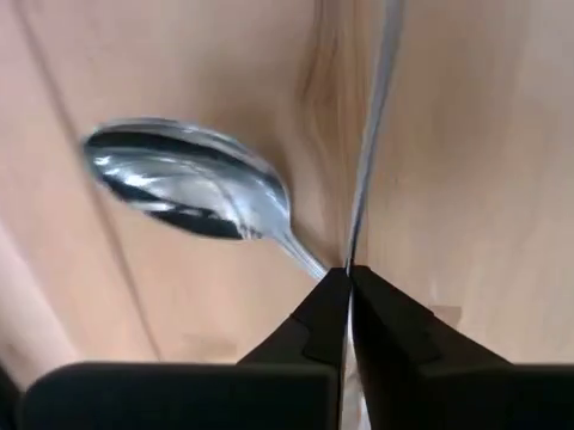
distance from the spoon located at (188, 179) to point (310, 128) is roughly 37 mm
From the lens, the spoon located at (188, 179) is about 112 mm away.
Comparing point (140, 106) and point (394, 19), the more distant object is point (140, 106).
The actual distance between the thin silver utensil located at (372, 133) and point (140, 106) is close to 67 mm.
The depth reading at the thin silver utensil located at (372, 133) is 105 mm.
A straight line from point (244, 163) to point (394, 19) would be 53 mm long.
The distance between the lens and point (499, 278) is 122 mm.
